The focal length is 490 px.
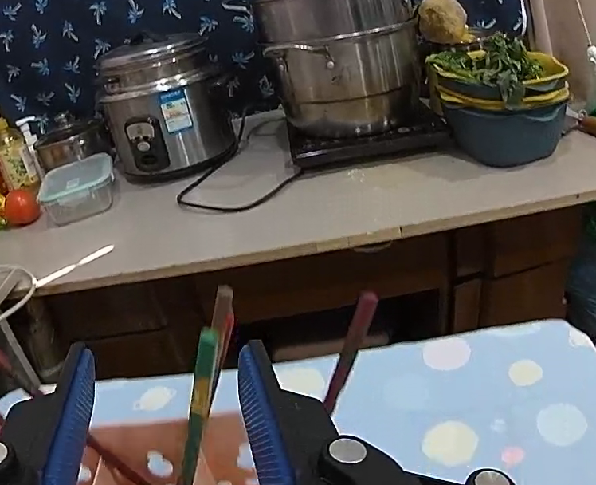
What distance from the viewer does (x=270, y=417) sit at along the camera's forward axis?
0.313 ft

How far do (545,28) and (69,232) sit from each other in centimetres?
108.0

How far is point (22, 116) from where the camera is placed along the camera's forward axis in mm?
1141

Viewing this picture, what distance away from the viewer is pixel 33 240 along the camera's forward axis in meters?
0.803

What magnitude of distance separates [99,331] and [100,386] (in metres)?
0.367

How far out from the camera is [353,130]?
2.674ft

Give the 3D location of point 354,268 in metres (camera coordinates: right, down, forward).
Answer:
(0.092, 0.041, 0.785)

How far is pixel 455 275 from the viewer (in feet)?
2.763

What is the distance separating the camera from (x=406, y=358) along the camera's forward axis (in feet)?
1.557

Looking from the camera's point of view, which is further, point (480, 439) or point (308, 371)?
point (308, 371)

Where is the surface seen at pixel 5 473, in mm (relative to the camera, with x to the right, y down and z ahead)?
(-46, 39, 65)

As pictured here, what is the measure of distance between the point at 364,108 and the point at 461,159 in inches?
7.18

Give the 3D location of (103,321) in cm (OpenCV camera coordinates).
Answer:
(-34.4, 14.4, 83.3)

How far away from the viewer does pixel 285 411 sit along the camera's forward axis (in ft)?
0.315

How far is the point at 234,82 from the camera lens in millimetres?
1141

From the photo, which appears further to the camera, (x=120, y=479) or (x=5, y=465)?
(x=120, y=479)

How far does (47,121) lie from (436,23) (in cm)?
98.9

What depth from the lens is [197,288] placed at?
0.776 meters

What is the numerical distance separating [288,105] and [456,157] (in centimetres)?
30.5

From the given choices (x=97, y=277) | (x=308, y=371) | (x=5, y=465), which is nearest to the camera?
(x=5, y=465)

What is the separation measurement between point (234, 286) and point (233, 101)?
0.577 m

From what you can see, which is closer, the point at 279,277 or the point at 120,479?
the point at 120,479

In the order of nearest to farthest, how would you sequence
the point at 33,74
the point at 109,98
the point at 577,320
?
the point at 109,98, the point at 577,320, the point at 33,74
